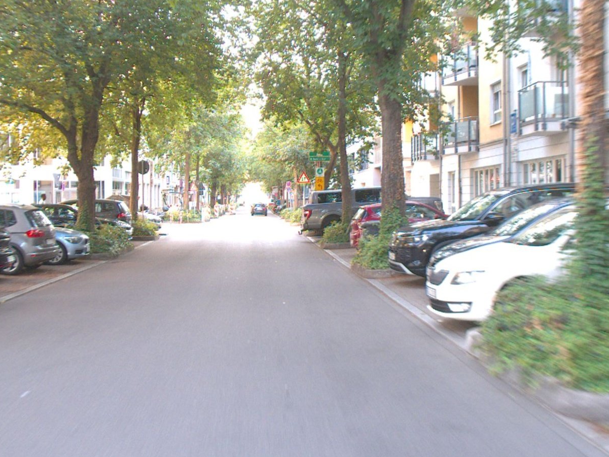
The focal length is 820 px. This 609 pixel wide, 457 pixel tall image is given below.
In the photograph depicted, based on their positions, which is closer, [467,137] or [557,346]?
[557,346]

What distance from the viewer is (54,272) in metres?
19.2

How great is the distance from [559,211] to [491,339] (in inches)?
141

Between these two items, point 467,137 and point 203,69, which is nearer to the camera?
point 203,69

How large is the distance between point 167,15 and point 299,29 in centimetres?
1053

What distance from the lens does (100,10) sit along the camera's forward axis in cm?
1880

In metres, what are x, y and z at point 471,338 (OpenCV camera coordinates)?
(1.88, 1.18, 9.37)

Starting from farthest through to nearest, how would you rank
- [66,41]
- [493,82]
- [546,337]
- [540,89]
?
[493,82], [540,89], [66,41], [546,337]

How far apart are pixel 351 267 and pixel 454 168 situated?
1862cm

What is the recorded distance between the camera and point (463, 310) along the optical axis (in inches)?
394

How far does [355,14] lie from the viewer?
1775 centimetres

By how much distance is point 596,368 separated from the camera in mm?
6275

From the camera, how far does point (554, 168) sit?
25.3 metres

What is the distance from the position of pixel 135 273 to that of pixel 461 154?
20879 mm

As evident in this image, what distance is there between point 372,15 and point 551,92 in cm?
841

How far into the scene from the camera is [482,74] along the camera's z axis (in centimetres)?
3252

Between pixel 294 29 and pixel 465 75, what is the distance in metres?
8.01

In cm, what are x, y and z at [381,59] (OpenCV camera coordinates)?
(170, -354, 1799)

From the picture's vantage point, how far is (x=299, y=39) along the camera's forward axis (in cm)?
2715

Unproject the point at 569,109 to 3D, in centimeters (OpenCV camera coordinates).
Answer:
(752, -324, 2350)

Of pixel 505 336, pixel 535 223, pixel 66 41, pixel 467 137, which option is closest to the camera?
pixel 505 336

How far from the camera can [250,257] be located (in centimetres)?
2350

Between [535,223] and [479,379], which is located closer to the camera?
[479,379]
